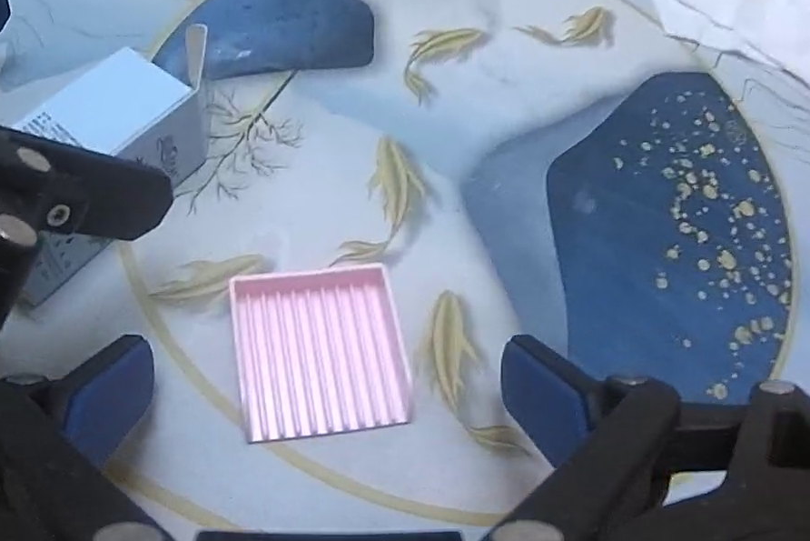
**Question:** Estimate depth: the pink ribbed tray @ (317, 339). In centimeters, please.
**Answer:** It's roughly 17.5 centimeters from the lens.

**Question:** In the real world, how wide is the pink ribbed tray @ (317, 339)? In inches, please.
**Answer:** roughly 1.7 inches

